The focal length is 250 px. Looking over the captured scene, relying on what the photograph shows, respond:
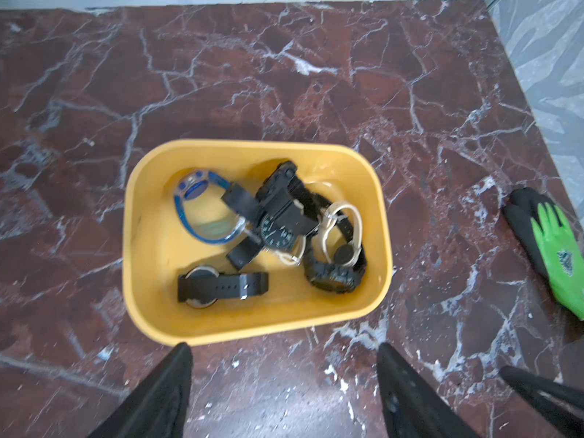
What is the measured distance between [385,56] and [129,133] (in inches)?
15.32

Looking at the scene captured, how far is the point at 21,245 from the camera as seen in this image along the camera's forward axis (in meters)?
0.226

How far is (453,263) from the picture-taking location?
35.9 cm

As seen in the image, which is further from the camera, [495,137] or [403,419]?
[495,137]

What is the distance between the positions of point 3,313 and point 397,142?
19.04 inches

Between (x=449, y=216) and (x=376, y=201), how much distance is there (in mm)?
178

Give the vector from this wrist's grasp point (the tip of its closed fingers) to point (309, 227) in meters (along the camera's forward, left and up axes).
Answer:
(0.159, -0.020, 0.041)

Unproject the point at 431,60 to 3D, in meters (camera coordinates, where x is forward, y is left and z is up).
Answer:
(0.425, -0.240, 0.255)

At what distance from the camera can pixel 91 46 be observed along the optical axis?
27.6 centimetres

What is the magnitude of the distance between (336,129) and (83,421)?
1.323 feet

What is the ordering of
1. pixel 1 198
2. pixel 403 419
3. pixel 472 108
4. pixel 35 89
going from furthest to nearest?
pixel 472 108 → pixel 35 89 → pixel 1 198 → pixel 403 419

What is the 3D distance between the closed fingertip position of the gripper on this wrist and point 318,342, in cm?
21.1

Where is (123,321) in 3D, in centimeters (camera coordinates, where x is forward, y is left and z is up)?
(23.8, 16.5, -9.4)

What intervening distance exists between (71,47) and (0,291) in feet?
0.818

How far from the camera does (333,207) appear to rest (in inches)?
10.31

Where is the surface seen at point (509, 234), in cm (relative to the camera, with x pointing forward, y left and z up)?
(39.9, -34.7, -2.4)

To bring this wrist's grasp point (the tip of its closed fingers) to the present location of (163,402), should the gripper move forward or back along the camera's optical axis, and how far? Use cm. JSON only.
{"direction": "back", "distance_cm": 2.1}

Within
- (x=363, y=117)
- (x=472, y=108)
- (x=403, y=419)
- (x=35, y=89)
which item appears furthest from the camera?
(x=472, y=108)

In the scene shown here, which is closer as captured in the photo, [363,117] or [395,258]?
[395,258]

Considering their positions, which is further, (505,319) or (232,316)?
(505,319)

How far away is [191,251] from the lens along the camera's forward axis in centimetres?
26.3

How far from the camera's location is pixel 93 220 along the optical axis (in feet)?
0.808

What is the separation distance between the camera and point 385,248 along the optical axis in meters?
0.260

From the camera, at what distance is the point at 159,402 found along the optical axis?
0.236ft

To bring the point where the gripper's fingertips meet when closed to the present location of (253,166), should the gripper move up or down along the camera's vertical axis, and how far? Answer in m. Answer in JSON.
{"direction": "up", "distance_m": 0.104}

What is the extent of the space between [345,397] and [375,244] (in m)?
0.169

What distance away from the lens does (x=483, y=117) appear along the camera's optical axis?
0.434 metres
